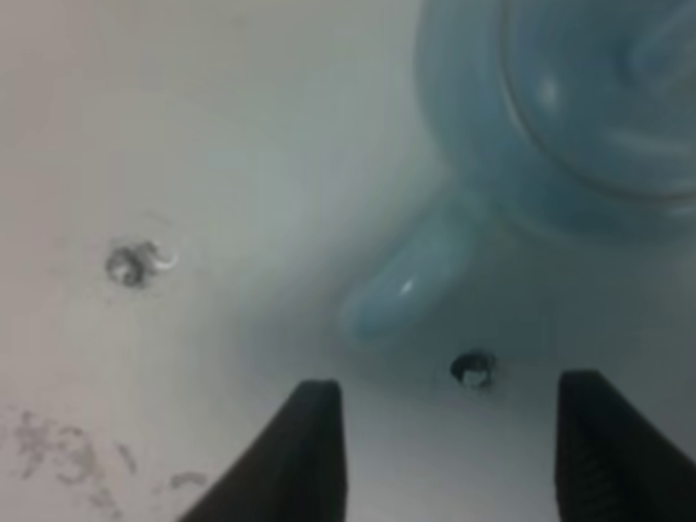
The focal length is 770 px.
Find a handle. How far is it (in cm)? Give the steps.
Pixel: (433, 258)
Edge pixels: (354, 341), (485, 201)
Span in pixels = sqrt((485 - 354)^2 + (341 - 201)^2) = 192 px
Real span ≈ 4.6 cm
Distance = focal length * real span / span in pixels = 770 * 4.6 / 192 = 18.4 cm
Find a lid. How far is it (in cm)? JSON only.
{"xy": [663, 26], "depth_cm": 18.0}
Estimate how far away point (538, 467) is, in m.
0.19
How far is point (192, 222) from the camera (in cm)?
18.3
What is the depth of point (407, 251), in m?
0.19
